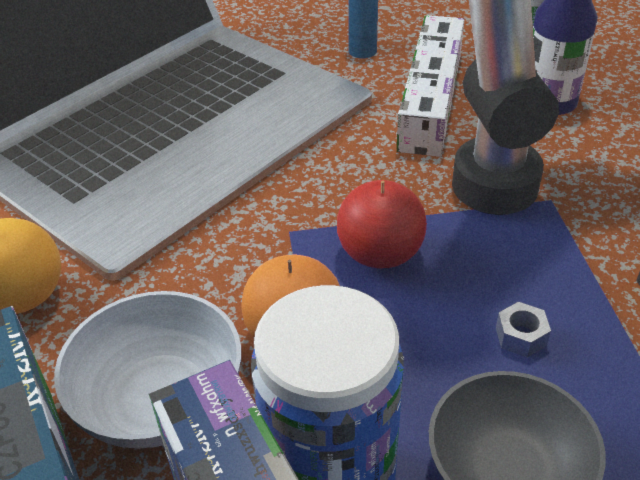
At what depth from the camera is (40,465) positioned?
0.39 metres

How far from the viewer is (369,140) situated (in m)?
0.74

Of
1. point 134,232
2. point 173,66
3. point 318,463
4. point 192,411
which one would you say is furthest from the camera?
point 173,66

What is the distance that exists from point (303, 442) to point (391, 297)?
220 mm

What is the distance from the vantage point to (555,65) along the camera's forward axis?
0.72 m

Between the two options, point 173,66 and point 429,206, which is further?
point 173,66

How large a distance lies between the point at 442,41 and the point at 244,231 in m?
0.30

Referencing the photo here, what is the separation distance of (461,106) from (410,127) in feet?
0.33

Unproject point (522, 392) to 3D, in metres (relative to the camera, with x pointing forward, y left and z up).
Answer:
(0.497, -0.128, -0.097)

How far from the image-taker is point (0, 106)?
0.73m

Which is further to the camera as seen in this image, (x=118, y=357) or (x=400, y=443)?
(x=118, y=357)

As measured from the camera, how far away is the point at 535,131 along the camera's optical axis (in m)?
0.60

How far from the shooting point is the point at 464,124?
0.75 metres

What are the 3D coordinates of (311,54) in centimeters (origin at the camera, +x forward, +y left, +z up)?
(85.3, 0.9, 20.1)

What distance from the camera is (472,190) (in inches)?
25.23

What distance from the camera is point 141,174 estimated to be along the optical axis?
68.8 centimetres

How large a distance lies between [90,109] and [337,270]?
31.9cm
